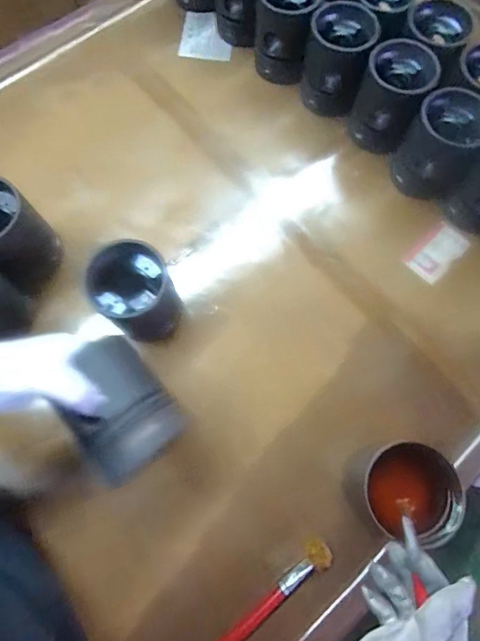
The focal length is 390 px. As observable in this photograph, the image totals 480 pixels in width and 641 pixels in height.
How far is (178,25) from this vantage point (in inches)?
27.11

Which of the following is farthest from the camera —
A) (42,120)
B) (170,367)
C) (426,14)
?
(42,120)

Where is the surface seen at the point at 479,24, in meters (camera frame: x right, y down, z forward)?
(0.421, -0.520, 0.682)

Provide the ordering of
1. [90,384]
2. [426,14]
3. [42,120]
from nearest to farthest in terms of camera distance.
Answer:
[90,384] < [426,14] < [42,120]

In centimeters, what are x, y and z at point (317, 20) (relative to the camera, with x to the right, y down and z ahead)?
(11.2, -43.0, 56.1)

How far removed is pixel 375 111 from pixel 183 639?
704 mm

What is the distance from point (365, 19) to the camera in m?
0.550

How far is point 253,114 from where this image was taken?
64.0 centimetres

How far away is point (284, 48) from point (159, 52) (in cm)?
21.7

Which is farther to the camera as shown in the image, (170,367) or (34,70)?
(34,70)

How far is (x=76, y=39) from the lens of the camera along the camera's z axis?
2.124 feet

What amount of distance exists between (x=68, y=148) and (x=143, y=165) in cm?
12.3

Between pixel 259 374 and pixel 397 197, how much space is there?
1.121 feet

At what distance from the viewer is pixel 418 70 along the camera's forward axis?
0.543 meters

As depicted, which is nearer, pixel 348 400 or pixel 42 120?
pixel 348 400

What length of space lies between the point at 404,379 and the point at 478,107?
372 mm

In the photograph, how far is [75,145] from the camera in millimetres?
633

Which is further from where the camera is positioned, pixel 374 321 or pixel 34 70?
pixel 34 70

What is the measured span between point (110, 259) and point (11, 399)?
0.185m

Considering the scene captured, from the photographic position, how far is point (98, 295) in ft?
1.426

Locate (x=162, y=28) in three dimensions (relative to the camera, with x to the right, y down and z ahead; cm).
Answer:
(-13.4, -50.6, 68.2)

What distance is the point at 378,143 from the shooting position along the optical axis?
0.590m

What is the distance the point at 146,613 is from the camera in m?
0.417
